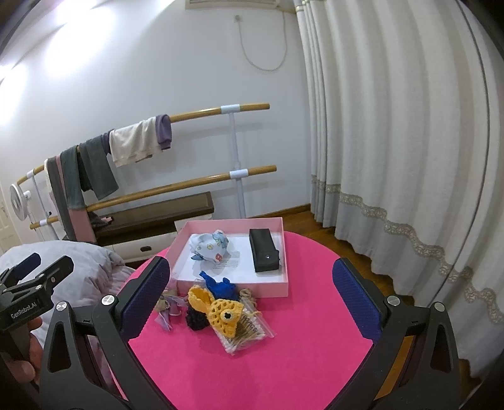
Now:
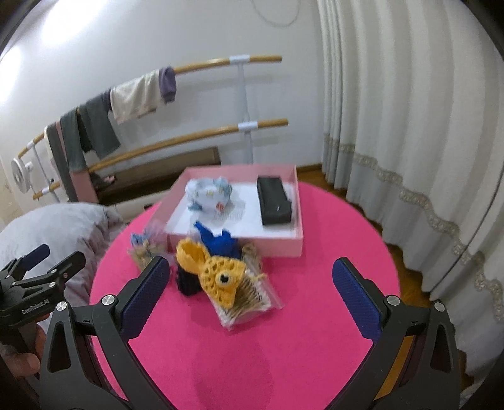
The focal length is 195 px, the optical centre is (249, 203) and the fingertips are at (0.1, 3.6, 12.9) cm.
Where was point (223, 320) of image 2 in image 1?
[227, 348]
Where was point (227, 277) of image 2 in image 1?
[230, 314]
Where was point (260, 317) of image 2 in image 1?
[257, 344]
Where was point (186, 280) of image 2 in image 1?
[195, 318]
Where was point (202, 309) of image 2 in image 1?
[209, 341]
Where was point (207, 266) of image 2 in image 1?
[214, 307]
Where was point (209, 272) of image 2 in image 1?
[215, 311]
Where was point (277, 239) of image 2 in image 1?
[268, 284]
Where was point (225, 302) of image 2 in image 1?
[228, 333]
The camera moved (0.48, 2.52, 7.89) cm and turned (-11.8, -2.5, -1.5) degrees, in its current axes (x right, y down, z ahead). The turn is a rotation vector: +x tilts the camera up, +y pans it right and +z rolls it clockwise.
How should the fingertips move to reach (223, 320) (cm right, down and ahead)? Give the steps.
Match in image 1: (227, 348)
Lens distortion: too large to triangulate
Depth ≈ 22.3 cm
Right of the camera ≈ -3.5 cm
Down from the camera ≈ 15.6 cm
Offset = (right, down, depth) − fingertips = (-3.5, 15.6, 22.3) − (0.1, 3.6, 12.9) = (-3.6, 12.0, 9.4) cm
Would the fingertips close on that exact spot? no
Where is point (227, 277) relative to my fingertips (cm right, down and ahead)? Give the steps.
Match in image 1: (230, 314)
Lens distortion: too large to triangulate
Depth ≈ 22.8 cm
Right of the camera ≈ -2.7 cm
Down from the camera ≈ 9.1 cm
Offset = (right, down, depth) − fingertips = (-2.7, 9.1, 22.8) − (0.1, 3.6, 12.9) = (-2.8, 5.5, 9.9) cm
Would the fingertips close on that exact spot? no
